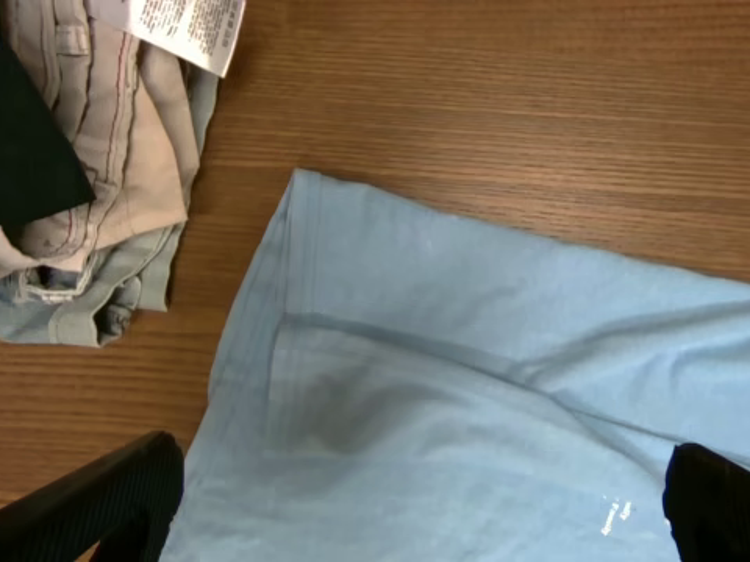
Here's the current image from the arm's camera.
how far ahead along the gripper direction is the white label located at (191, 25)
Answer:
Approximately 0.19 m.
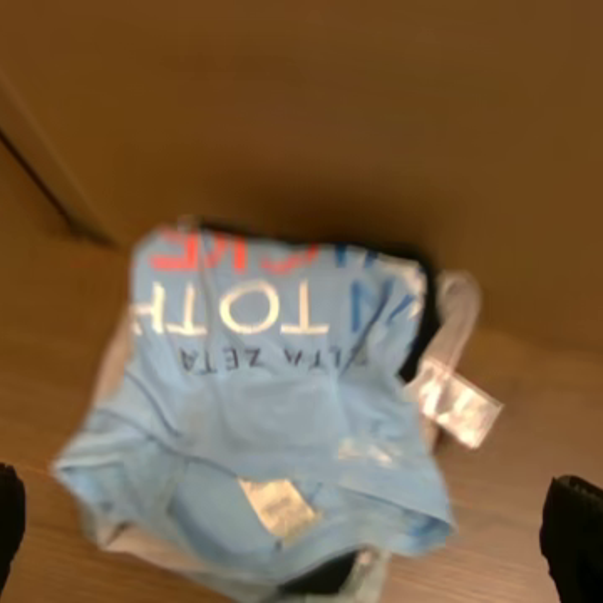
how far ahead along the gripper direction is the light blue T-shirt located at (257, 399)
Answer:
Approximately 0.20 m.
